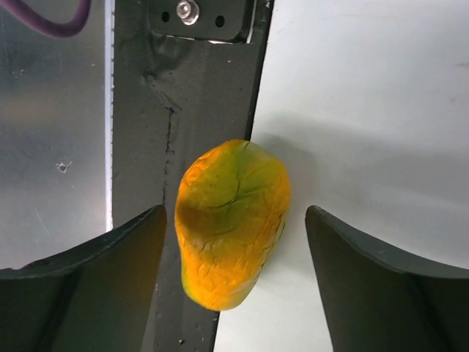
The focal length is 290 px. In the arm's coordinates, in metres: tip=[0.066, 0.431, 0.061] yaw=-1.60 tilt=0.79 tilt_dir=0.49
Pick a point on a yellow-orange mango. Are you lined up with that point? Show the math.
Yellow-orange mango: pixel (231, 220)
Where the gripper would land if lowered vertically: (231, 205)
Error right in the picture ≈ 0.006 m
Error up in the picture ≈ -0.002 m
Picture right, in the arm's axes = (cos(yaw), sin(yaw)) = (cos(-1.60), sin(-1.60)) = (-0.029, -1.000)
Picture up, in the arm's axes = (-sin(yaw), cos(yaw)) = (1.000, -0.029)
Move = error right × picture right + error up × picture up = 0.006 × (-0.029, -1.000) + (-0.002) × (1.000, -0.029) = (-0.002, -0.006) m
Target = tip + move = (0.066, 0.431) + (-0.002, -0.006) = (0.064, 0.425) m
Length of the move = √((-0.002)² + (-0.006)²) = 0.006 m
Lined up (within 0.02 m)? 0.006 < 0.02, so yes
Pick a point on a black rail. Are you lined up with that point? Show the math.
Black rail: pixel (190, 110)
Where the gripper would land if lowered vertically: (231, 205)
Error right in the picture ≈ -0.051 m
Error up in the picture ≈ 0.049 m
Picture right, in the arm's axes = (cos(yaw), sin(yaw)) = (cos(-1.60), sin(-1.60)) = (-0.029, -1.000)
Picture up, in the arm's axes = (-sin(yaw), cos(yaw)) = (1.000, -0.029)
Move = error right × picture right + error up × picture up = -0.051 × (-0.029, -1.000) + 0.049 × (1.000, -0.029) = (0.050, 0.050) m
Target = tip + move = (0.066, 0.431) + (0.050, 0.050) = (0.116, 0.481) m
Length of the move = √(0.050² + 0.050²) = 0.071 m
Lined up (within 0.02 m)? 0.071 ≥ 0.02, so no
